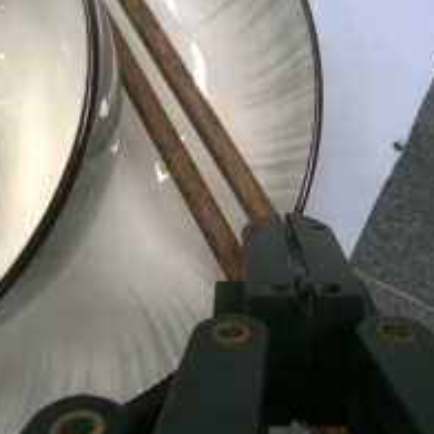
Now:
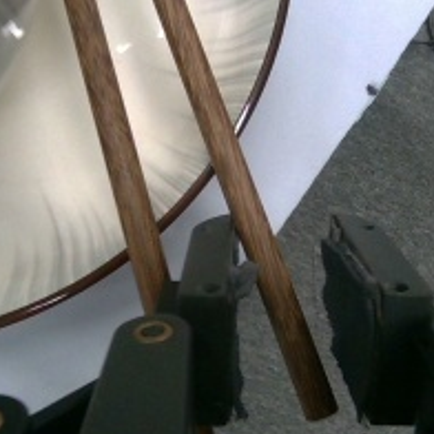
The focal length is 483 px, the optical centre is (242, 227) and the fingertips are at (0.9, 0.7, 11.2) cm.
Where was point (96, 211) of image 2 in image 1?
[180, 296]
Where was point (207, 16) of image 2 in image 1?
[242, 111]
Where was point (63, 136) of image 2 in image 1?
[140, 232]
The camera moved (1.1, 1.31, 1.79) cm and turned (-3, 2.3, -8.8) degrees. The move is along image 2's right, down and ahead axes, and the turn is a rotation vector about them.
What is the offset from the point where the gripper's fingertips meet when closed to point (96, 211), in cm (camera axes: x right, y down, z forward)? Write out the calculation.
In image 1: (180, 296)
Lens distortion: small
Corrected for the turn = (180, 296) rotated by (3, -2.3, 8.8) degrees = (153, 259)
Parallax in x = 153 - 96 = 57 px
Pixels from centre = 153 - 242 = -89 px
Depth = (focal length × move right - pixels from centre × move ahead) / parallax = (483 × 1.1 - (-89) × 1.79) / 57 = (531.3 - (-159.31)) / 57 = 690.61 / 57 = 12.1 cm
Right of the camera = (x - centre x) × depth / focal length = (96 - 242) × 12.1 / 483 = -3.7 cm
Down from the camera = (y - centre y) × depth / focal length = (211 - 227) × 12.1 / 483 = -0.4 cm
From the fingertips = (right, down, depth) - fingertips = (-3.7, -0.4, 12.1) - (0.9, 0.7, 11.2) = (-4.6, -1.1, 0.9) cm
Between the fingers? maybe
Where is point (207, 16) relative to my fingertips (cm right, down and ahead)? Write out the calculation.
In image 1: (242, 111)
Lens distortion: small
Corrected for the turn = (242, 111) rotated by (3, -2.3, 8.8) degrees = (243, 84)
Parallax in y = 84 - 16 = 68 px
Pixels from centre = 84 - 227 = -143 px
Depth = (focal length × move down - pixels from centre × move ahead) / parallax = (483 × 1.31 - (-143) × 1.79) / 68 = (632.73 - (-255.97)) / 68 = 888.7 / 68 = 13.1 cm
Right of the camera = (x - centre x) × depth / focal length = (207 - 242) × 13.1 / 483 = -0.9 cm
Down from the camera = (y - centre y) × depth / focal length = (16 - 227) × 13.1 / 483 = -5.7 cm
From the fingertips = (right, down, depth) - fingertips = (-0.9, -5.7, 13.1) - (0.9, 0.7, 11.2) = (-1.8, -6.4, 1.9) cm
Between the fingers? no
